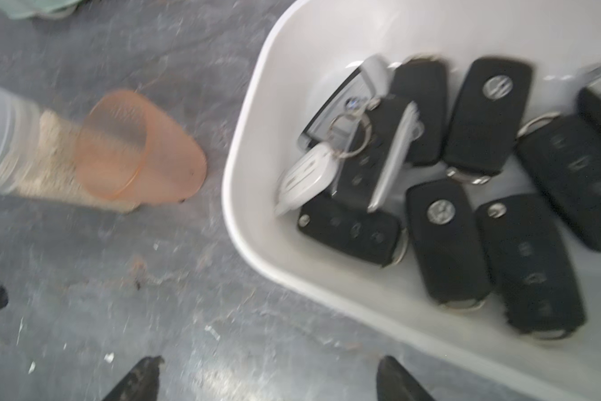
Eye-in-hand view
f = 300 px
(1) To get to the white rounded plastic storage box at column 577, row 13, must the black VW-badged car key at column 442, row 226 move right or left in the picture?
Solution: Right
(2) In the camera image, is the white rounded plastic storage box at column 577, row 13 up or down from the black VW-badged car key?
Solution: Up
